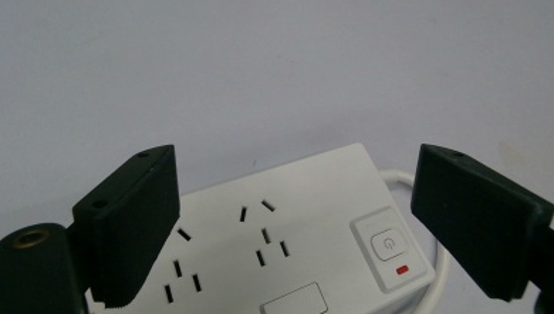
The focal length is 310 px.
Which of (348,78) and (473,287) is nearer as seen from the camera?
(473,287)

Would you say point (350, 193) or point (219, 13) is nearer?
point (350, 193)

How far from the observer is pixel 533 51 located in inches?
11.68

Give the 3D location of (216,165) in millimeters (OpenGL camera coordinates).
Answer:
(-39, -6, -198)

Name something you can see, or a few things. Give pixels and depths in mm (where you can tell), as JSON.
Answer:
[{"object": "power strip", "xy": [280, 237], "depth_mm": 156}, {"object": "white cable", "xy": [441, 280]}, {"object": "power button", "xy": [387, 245], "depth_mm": 160}]

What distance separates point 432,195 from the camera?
0.310 ft

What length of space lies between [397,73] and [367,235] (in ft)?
0.516

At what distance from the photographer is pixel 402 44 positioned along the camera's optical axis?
275 mm

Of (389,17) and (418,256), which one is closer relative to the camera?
(418,256)

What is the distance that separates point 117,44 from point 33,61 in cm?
5.6

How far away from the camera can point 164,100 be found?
0.704ft

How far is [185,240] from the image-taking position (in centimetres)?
14.9

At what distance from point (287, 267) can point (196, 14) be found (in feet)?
0.706

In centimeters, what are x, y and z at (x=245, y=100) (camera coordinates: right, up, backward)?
(-2.3, 4.1, -22.4)

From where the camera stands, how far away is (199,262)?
145 mm

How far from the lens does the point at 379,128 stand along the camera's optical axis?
0.230 metres

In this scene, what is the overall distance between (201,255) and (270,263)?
0.034 meters

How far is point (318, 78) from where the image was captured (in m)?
0.243
